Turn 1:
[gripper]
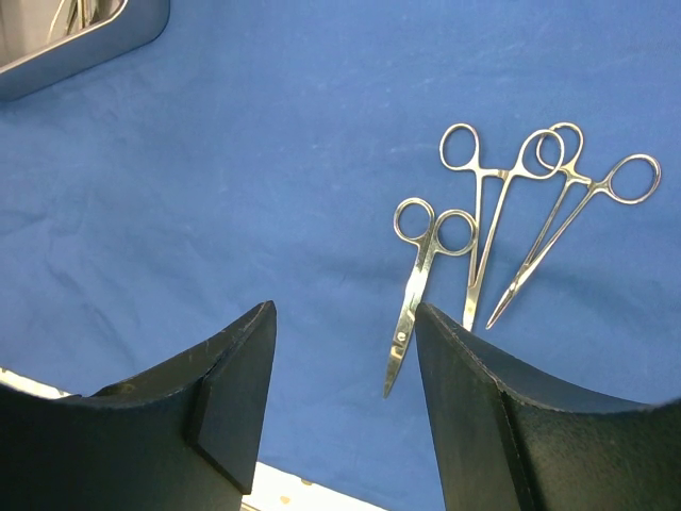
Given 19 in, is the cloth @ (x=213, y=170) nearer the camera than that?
yes
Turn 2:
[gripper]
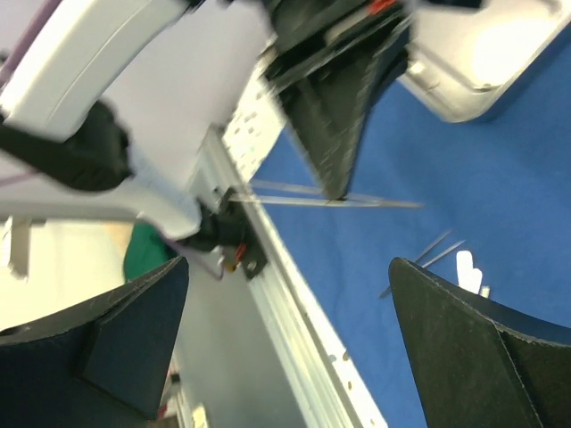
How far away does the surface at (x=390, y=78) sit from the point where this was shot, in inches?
9.7 in from the camera.
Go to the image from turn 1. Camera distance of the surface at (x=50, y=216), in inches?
About 15.1 in.
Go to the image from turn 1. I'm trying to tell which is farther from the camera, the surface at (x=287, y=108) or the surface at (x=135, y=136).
Looks like the surface at (x=135, y=136).
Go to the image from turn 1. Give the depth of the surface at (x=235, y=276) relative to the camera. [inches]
Somewhere near 12.4 in.
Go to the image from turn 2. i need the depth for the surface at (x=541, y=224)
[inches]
Roughly 12.1 in.
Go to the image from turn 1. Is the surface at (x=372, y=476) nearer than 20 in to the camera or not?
yes
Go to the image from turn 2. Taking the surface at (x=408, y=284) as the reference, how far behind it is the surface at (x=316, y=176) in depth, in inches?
That's about 4.2 in.
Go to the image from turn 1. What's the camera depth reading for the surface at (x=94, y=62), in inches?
The camera is 13.5 in from the surface at (x=94, y=62).
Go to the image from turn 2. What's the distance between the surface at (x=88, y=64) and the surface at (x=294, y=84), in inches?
Looks like 6.7 in.
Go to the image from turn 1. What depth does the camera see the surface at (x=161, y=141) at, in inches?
Its depth is about 13.2 in.
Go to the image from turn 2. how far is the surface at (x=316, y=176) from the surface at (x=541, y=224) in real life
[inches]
roughly 8.7 in
